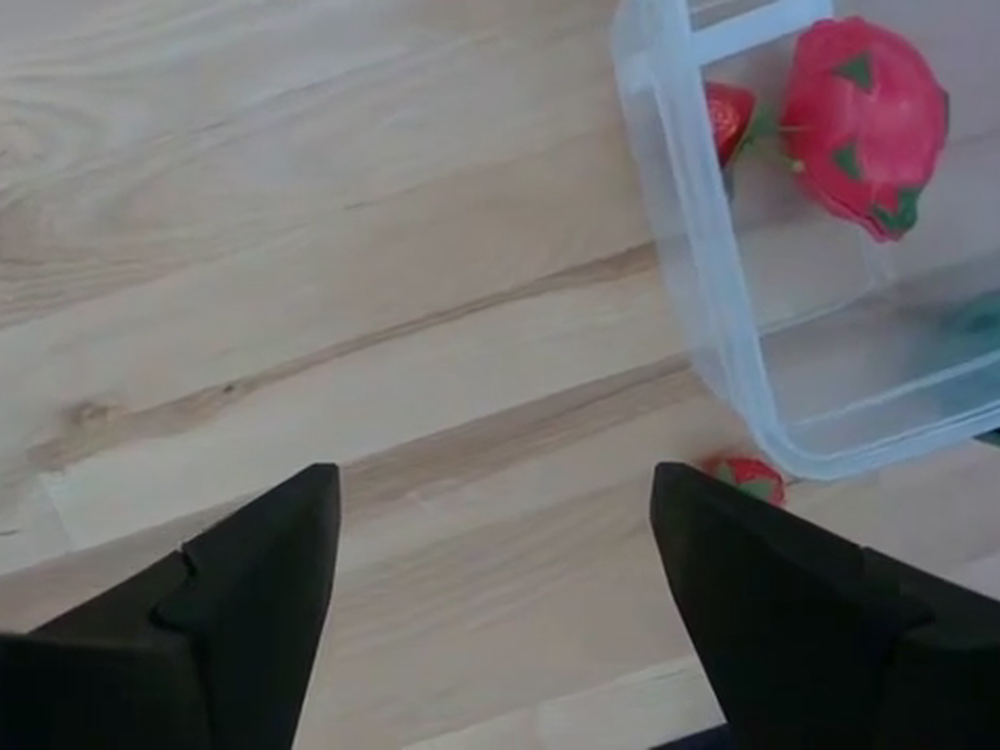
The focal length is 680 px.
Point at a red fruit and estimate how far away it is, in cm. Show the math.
Position in the image: (867, 101)
Edge pixels: (785, 98), (939, 155)
Size in pixels = √((939 − 785)² + (155 − 98)²) = 164 px
Actual size ≈ 5.3 cm
Depth = focal length × actual size ÷ size in pixels = 680 × 5.3 ÷ 164 = 22.0 cm
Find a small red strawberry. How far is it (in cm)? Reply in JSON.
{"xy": [738, 467], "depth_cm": 27.0}
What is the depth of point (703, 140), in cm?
23.6
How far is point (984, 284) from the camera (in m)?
0.28
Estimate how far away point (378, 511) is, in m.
0.28
